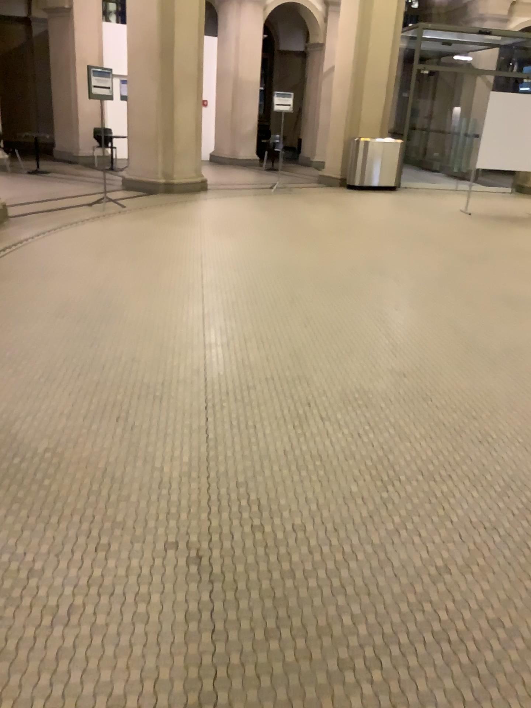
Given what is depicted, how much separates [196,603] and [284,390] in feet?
5.29

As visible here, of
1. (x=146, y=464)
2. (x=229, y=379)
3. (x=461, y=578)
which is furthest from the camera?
(x=229, y=379)

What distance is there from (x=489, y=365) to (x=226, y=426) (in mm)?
1903

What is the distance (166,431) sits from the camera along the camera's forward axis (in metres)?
2.83

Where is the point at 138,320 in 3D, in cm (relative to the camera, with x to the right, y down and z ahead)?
(-89, -18, 420)

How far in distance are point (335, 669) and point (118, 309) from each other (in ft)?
10.6

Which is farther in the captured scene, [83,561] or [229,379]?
[229,379]

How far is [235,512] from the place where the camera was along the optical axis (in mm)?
2295

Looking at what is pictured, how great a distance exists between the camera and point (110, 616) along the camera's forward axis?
5.86ft

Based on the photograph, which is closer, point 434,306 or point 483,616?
point 483,616

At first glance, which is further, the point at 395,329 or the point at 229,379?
the point at 395,329

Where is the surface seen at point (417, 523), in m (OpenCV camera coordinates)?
(0.59, 0.68, 2.30)

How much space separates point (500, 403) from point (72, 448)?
90.2 inches

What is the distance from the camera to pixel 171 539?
2121 millimetres

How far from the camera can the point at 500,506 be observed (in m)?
2.43

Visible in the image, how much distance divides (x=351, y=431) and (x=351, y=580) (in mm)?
1031

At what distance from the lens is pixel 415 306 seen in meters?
4.84

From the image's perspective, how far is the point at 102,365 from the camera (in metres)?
3.48

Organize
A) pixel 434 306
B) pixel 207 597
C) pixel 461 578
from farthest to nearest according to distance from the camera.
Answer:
1. pixel 434 306
2. pixel 461 578
3. pixel 207 597

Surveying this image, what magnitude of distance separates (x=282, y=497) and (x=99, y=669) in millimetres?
974

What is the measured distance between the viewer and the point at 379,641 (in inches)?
69.4

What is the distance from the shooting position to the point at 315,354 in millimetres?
3838

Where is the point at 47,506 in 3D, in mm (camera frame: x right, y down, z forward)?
(-824, 606, 2246)
